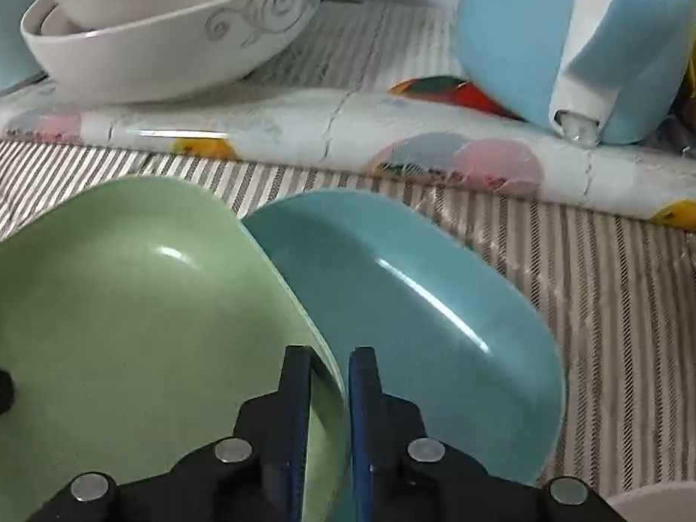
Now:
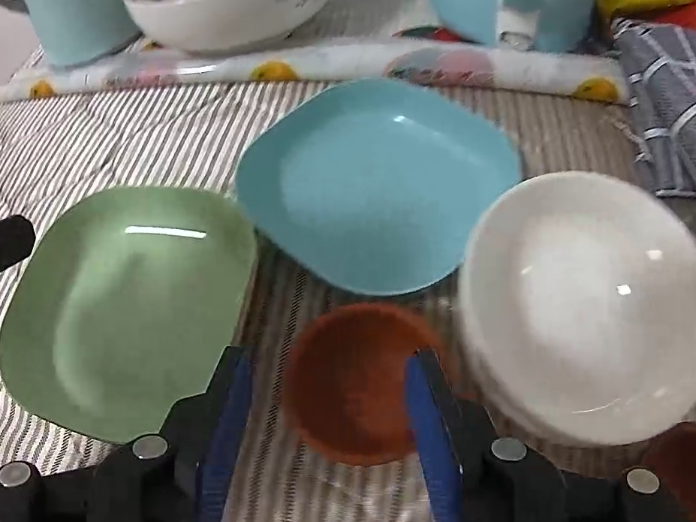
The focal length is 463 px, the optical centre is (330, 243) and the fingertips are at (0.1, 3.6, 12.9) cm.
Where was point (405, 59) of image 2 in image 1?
[404, 149]
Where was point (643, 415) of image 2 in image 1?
out of view
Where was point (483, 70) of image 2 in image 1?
[524, 176]
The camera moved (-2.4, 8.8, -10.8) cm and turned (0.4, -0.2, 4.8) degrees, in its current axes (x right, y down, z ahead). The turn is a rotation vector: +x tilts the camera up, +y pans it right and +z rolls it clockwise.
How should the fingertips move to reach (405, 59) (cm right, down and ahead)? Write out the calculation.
In image 1: (404, 149)
Lens distortion: too large to triangulate
Depth by eye ~ 31.3 cm
Right of the camera ~ 5.5 cm
Down from the camera ~ -13.3 cm
Offset = (right, down, depth) - fingertips = (5.5, -13.3, 31.3) - (0.1, 3.6, 12.9) = (5.4, -16.9, 18.4) cm
If I closed now, would that point be between the fingertips? no
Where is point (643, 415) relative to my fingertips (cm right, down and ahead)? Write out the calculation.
In image 1: out of view, so can't triangulate
Depth by eye ~ 14.0 cm
Right of the camera ~ 12.1 cm
Down from the camera ~ 6.6 cm
Offset = (right, down, depth) - fingertips = (12.1, 6.6, 14.0) - (0.1, 3.6, 12.9) = (12.0, 3.0, 1.1) cm
If I closed now, would that point be between the fingertips? no
